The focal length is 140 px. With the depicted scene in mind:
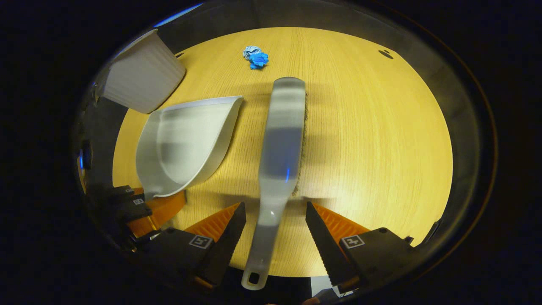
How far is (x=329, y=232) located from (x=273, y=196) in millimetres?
64

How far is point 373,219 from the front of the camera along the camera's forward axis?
0.416 ft

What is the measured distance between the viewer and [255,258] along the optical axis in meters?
0.111

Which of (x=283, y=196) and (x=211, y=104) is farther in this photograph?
(x=211, y=104)

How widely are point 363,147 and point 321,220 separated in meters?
0.117

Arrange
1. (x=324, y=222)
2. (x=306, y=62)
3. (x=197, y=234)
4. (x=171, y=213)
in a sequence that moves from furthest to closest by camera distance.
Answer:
(x=306, y=62), (x=171, y=213), (x=324, y=222), (x=197, y=234)

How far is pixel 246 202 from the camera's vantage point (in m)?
0.163

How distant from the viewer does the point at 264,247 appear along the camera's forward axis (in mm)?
115

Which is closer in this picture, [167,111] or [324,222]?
[324,222]

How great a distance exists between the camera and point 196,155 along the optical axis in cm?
18.2

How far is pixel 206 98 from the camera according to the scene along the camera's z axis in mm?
202

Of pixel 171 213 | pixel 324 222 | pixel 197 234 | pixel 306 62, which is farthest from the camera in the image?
pixel 306 62

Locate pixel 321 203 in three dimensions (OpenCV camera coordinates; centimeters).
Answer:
(5.9, 6.5, 14.6)

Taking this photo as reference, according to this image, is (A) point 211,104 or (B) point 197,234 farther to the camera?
(A) point 211,104

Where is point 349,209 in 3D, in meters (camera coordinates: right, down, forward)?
(0.097, 0.076, 0.137)

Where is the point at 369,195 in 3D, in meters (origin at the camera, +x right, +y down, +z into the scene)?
(0.126, 0.058, 0.135)

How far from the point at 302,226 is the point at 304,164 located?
89 millimetres

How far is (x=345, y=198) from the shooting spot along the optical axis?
0.464ft

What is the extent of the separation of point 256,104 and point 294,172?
0.127 m

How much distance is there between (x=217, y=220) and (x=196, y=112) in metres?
0.190

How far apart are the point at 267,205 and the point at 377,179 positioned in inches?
5.72

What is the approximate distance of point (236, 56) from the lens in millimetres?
216

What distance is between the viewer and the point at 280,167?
126 millimetres
